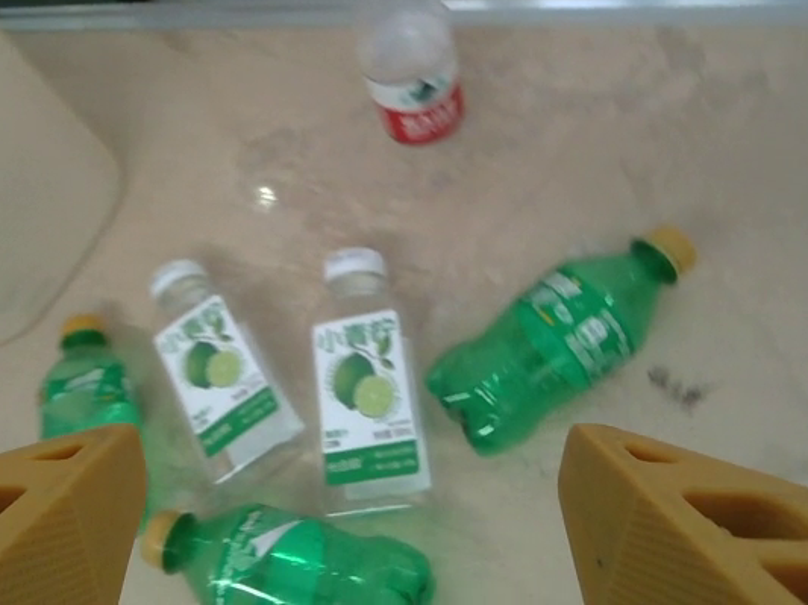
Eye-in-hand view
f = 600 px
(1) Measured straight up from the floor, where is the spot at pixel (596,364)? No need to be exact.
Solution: Its height is 2in.
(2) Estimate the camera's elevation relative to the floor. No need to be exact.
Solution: The camera is at 14in.
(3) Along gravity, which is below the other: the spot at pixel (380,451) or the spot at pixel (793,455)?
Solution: The spot at pixel (793,455) is lower.
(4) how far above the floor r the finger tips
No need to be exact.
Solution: The drop is 11in.
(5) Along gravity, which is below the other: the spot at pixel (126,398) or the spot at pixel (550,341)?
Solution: The spot at pixel (126,398) is lower.
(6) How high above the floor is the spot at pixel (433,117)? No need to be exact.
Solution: Its height is 2in.
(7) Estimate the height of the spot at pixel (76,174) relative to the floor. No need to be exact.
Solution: Its height is 2in.
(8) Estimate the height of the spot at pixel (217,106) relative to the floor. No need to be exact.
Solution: It's 0in up.
